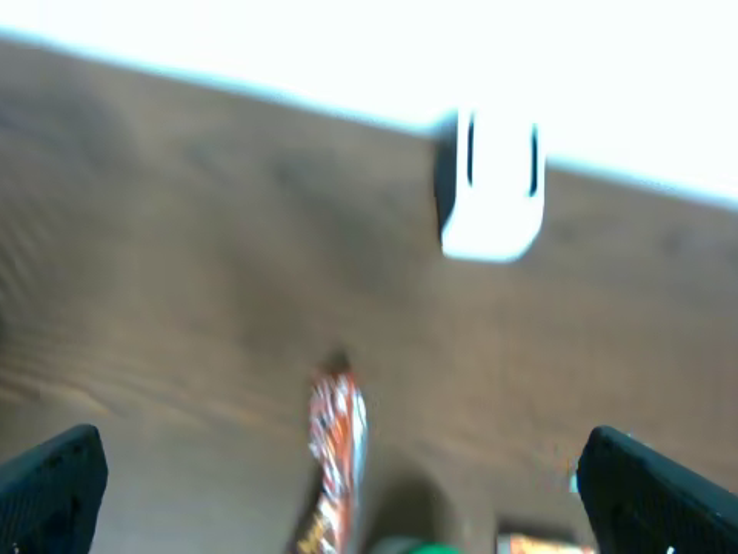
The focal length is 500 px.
what is distance of point <71, 522> to the camera
In centimetres, please. Answer: ~8.6 cm
Tell me whether point <142, 280> is closer to the camera than point <655, 490>. Write 1 for yes and 0 for no. Answer: 0
Point <151, 223> further away than point <206, 116>? Write 1 for yes and 0 for no. Answer: 0
